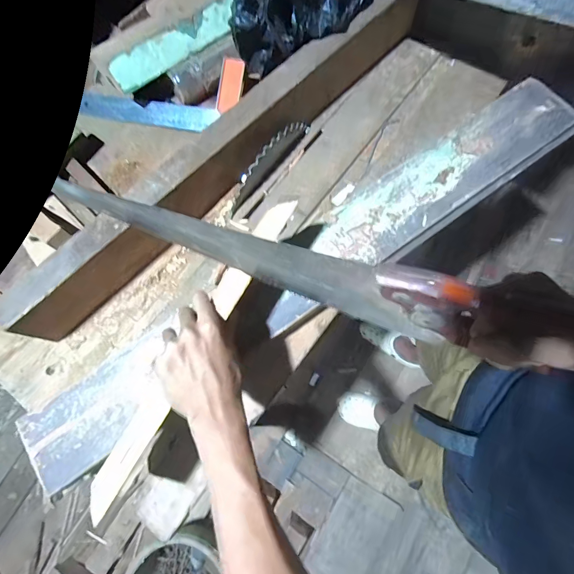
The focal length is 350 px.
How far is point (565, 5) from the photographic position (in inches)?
16.64

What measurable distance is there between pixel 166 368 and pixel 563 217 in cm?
168.1

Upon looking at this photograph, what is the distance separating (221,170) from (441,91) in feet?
1.45

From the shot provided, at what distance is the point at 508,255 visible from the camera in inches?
55.39

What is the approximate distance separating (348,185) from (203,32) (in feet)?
1.18

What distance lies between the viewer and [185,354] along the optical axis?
1.141 ft

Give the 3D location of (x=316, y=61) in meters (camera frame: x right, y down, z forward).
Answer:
(0.045, -0.346, 0.543)

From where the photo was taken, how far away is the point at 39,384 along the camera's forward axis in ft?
1.68

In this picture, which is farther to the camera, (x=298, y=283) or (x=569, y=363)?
(x=298, y=283)

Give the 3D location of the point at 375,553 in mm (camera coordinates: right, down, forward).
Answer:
(290, 878, 1191)

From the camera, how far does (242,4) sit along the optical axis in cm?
51.8

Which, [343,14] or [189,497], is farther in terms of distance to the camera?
[343,14]

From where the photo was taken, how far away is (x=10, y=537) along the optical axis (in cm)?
120.3

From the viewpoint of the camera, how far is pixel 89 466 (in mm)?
441

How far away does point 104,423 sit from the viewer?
0.46 metres

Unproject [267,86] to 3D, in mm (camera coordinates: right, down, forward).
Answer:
(-30, -298, 524)

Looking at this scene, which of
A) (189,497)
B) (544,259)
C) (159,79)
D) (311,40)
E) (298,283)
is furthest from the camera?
(544,259)

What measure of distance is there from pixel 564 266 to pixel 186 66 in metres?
1.48

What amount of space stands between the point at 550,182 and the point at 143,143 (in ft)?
5.26

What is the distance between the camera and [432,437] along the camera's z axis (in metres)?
0.46

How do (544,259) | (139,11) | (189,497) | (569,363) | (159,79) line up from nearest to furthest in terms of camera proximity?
(569,363) → (189,497) → (159,79) → (139,11) → (544,259)

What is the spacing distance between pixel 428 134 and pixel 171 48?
46.2cm

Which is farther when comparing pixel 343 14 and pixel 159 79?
pixel 159 79
